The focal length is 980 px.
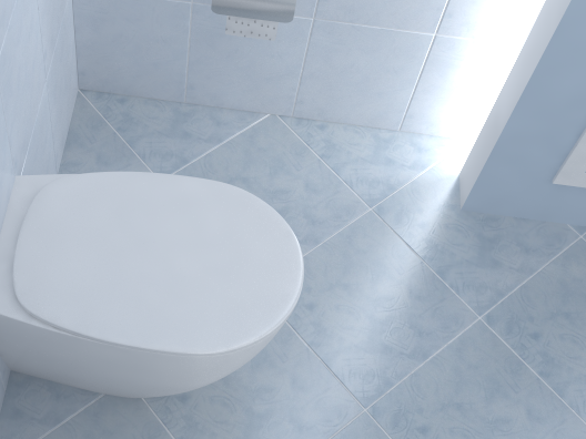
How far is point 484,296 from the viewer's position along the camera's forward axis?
2128 millimetres

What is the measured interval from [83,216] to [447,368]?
0.82 meters

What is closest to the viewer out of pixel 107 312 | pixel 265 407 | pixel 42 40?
pixel 107 312

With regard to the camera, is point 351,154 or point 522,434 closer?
point 522,434

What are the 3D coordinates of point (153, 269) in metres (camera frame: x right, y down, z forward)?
(-0.23, 0.08, 1.62)

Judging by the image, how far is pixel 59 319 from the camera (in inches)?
60.9

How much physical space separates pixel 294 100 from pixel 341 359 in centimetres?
62

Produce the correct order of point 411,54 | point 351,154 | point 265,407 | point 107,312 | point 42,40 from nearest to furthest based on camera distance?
point 107,312, point 42,40, point 265,407, point 411,54, point 351,154

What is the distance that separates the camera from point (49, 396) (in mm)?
1874

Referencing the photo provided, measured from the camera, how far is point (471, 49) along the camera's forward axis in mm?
2083

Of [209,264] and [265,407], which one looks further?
[265,407]

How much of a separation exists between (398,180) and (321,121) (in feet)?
0.76

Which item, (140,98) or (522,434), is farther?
(140,98)

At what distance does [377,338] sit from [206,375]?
51 centimetres

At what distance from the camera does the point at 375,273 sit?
212cm

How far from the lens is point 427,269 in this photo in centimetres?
214

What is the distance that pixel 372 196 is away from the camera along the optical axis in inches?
87.5

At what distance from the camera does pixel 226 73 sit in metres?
2.19

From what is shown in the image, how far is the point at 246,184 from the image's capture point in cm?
219

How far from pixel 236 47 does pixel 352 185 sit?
0.41 meters

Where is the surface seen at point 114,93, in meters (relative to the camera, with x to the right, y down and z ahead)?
(-0.42, -0.30, 2.28)

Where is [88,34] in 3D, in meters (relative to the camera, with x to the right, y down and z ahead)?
(-0.45, -0.40, 2.11)

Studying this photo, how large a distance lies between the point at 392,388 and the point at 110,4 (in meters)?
0.98
